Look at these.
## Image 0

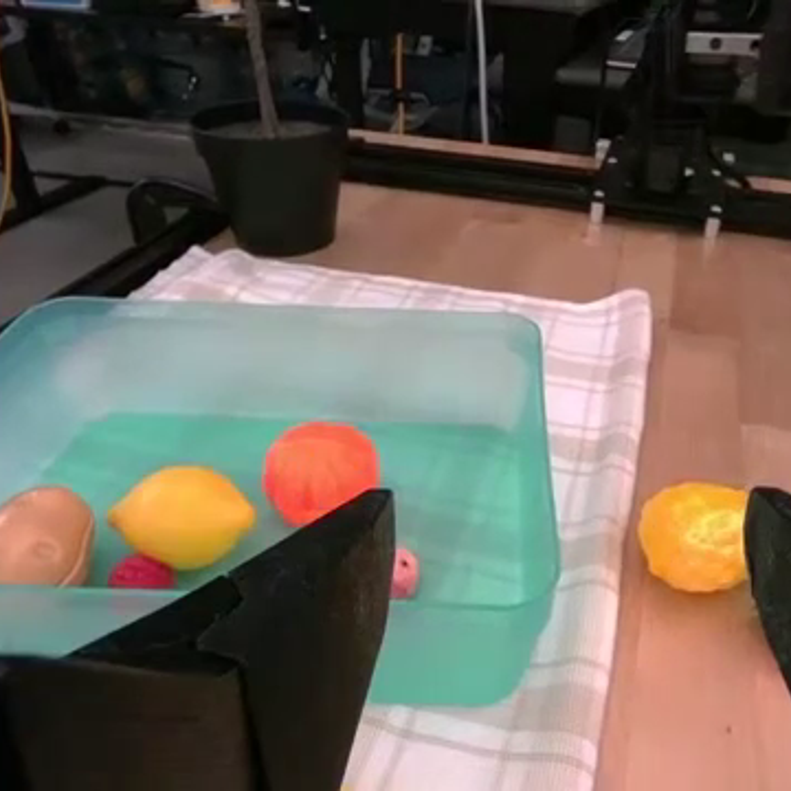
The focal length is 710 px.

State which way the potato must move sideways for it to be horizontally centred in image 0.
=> right
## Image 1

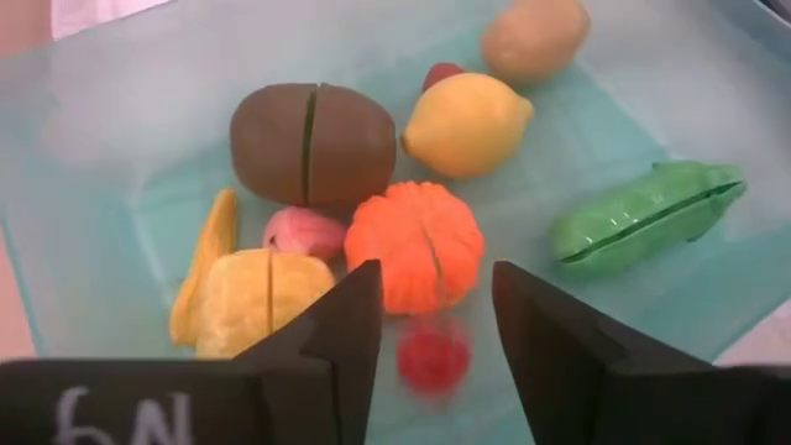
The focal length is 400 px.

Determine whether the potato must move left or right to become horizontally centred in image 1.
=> left
